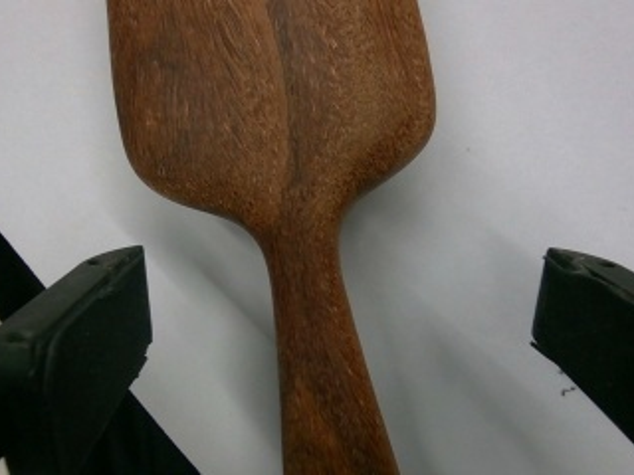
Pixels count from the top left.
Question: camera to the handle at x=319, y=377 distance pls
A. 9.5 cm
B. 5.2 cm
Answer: A

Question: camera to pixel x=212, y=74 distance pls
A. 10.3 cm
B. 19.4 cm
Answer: A

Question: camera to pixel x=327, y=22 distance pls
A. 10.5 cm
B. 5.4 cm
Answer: A

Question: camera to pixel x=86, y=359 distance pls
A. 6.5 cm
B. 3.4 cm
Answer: A

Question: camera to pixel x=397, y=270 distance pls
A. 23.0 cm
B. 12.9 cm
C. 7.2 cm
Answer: B

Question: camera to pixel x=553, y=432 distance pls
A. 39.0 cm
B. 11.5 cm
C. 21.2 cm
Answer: B

